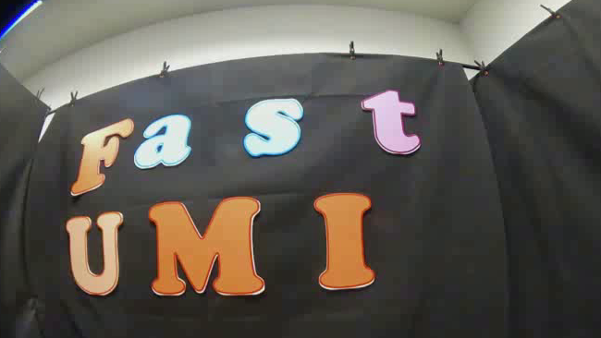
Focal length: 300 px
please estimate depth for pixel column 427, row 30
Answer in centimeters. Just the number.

173

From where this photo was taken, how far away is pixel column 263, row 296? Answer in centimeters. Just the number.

74

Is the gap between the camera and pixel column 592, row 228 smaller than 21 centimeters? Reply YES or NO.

NO

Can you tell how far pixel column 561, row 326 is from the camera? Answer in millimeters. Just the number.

415

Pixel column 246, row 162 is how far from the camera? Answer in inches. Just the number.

35

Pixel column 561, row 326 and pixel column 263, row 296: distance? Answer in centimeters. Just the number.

84

